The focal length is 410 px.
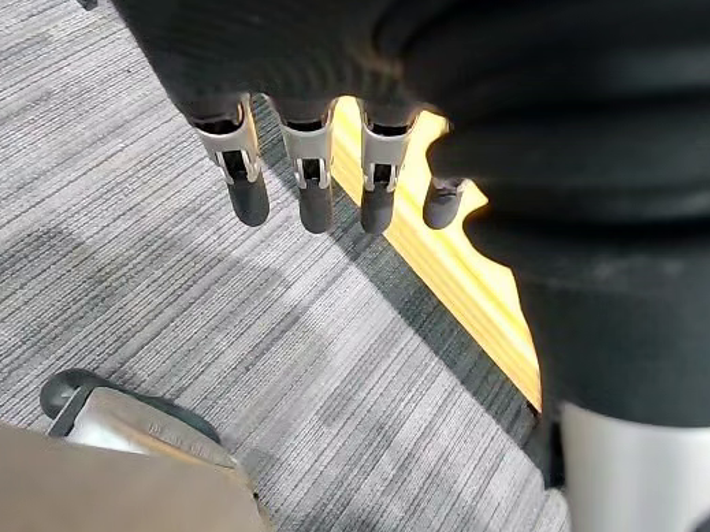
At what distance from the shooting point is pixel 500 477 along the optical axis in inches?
22.37

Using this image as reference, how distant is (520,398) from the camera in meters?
0.61

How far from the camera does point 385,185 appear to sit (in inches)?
6.55

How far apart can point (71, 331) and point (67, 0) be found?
0.40 meters

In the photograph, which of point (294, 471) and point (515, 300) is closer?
point (515, 300)

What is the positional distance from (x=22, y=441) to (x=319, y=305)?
1.401ft

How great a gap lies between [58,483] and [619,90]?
148 mm

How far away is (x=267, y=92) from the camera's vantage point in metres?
0.10

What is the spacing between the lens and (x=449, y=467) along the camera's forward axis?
0.54m

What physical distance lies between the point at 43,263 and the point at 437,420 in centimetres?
50.5

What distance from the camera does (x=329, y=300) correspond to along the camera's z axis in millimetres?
542

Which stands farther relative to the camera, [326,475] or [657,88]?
[326,475]

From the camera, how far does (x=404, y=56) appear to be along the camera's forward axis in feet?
0.22

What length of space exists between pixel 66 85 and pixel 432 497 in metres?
0.67

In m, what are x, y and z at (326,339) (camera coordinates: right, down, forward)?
(-0.037, 0.096, 0.527)

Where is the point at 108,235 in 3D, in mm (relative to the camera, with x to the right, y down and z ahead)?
(-276, -33, 470)

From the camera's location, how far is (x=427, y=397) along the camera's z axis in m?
0.56

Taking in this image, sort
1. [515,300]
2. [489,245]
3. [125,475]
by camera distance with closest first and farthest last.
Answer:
[489,245], [125,475], [515,300]

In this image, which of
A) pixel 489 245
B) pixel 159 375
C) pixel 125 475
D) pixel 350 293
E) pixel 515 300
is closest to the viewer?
pixel 489 245

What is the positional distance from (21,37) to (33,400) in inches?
16.14

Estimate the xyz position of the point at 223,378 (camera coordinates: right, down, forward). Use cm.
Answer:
(-15.2, 13.1, 47.3)

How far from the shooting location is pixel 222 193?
527 mm
